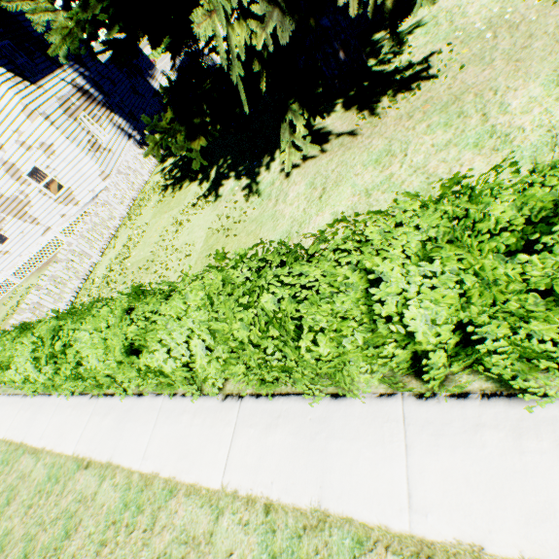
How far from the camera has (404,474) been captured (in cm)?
285

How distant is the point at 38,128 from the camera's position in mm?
13520

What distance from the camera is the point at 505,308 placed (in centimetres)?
183

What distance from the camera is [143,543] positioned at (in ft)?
12.9

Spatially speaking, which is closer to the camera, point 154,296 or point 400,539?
point 400,539

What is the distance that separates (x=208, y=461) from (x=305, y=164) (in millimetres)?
6275

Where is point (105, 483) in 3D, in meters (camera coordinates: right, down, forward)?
(-2.84, 3.33, 4.93)

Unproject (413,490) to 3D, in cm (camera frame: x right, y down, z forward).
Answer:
(120, 189, 275)

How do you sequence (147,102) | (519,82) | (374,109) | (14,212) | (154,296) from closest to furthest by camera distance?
(154,296), (519,82), (374,109), (14,212), (147,102)

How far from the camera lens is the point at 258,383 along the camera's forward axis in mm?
4003

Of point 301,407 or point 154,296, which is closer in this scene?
point 301,407

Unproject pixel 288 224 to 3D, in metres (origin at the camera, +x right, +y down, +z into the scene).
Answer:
(0.18, -1.12, 6.39)

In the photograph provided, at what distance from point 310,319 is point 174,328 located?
1595mm

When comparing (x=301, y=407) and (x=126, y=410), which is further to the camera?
(x=126, y=410)

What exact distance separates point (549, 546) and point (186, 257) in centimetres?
776

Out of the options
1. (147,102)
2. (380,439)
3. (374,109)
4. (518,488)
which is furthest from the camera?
(147,102)

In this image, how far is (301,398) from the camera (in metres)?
3.88

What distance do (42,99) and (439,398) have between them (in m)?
18.5

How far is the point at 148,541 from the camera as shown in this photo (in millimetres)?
3908

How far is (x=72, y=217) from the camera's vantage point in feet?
54.6

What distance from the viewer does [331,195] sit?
20.1 ft

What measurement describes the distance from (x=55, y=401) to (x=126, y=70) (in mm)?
24724

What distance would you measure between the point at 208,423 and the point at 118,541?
1953 millimetres
